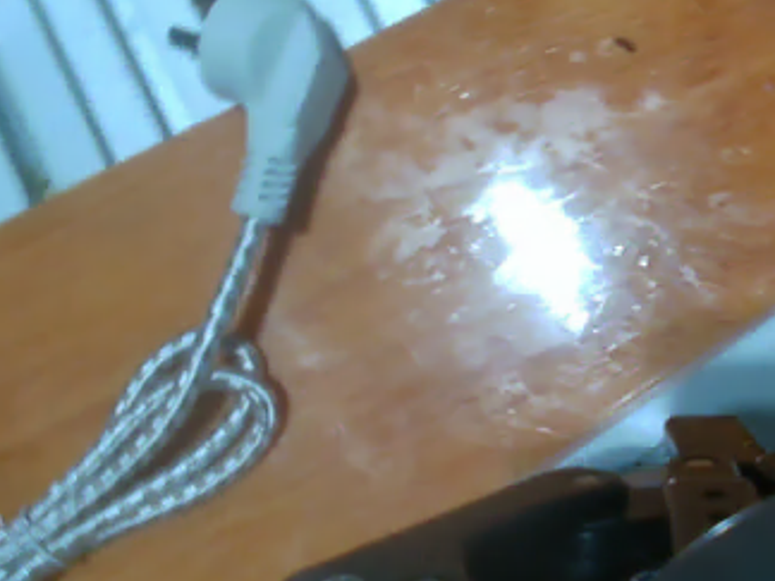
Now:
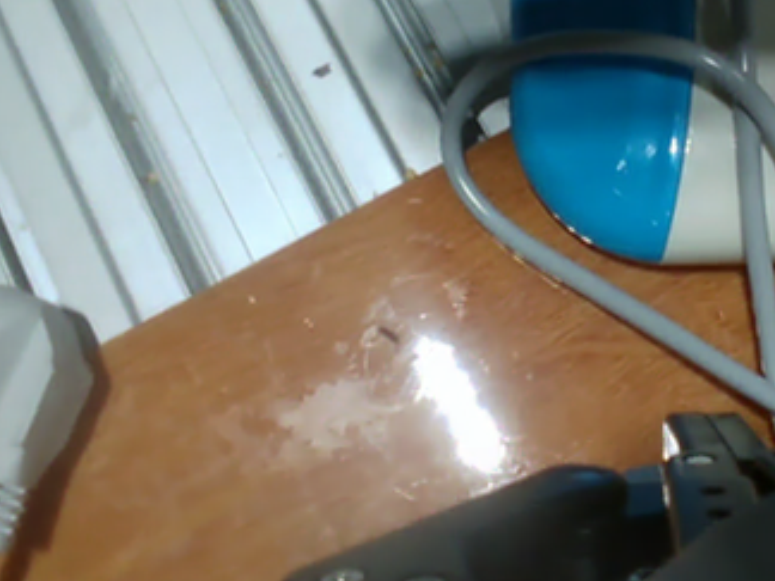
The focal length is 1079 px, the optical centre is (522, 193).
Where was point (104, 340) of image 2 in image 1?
[347, 45]
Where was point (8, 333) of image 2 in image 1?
[273, 23]
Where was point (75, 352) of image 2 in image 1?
[331, 47]
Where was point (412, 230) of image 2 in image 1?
out of view
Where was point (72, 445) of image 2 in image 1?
[323, 142]
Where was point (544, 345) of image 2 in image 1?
out of view
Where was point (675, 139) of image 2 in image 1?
out of view
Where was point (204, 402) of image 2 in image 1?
[446, 105]
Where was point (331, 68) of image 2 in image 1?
out of view
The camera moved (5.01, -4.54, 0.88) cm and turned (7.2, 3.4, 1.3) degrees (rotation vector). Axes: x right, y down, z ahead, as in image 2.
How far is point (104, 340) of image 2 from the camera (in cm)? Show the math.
Match in image 1: (347, 45)
Lens distortion: small
With the camera's turn undone = (347, 45) rotated by (-7.2, -3.4, -1.3) degrees = (281, 185)
Parallax in x = 281 - 104 = 177 px
Pixels from centre = 281 - 522 = -241 px
Depth = (focal length * move right - pixels from centre * move ahead) / parallax = (1079 * 5.01 - (-241) * 0.88) / 177 = (5405.79 - (-212.08)) / 177 = 5617.87 / 177 = 31.7 cm
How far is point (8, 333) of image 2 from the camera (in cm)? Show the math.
Match in image 1: (273, 23)
Lens distortion: small
With the camera's turn undone = (273, 23) rotated by (-7.2, -3.4, -1.3) degrees = (205, 165)
Parallax in x = 205 - 8 = 197 px
Pixels from centre = 205 - 522 = -317 px
Depth = (focal length * move right - pixels from centre * move ahead) / parallax = (1079 * 5.01 - (-317) * 0.88) / 197 = (5405.79 - (-278.96)) / 197 = 5684.75 / 197 = 28.9 cm
